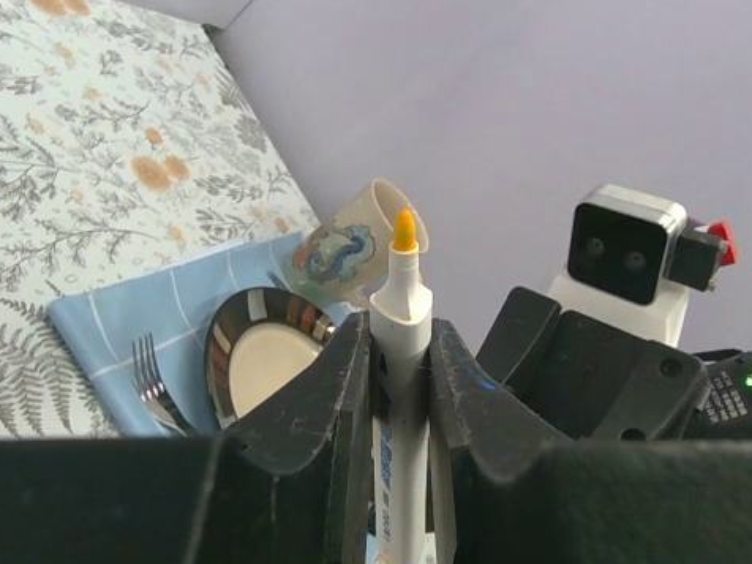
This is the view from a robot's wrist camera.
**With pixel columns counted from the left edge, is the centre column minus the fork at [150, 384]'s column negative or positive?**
Positive

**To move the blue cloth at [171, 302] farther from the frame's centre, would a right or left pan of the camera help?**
Right

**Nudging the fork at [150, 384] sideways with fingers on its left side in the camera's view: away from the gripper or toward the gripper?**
Toward the gripper

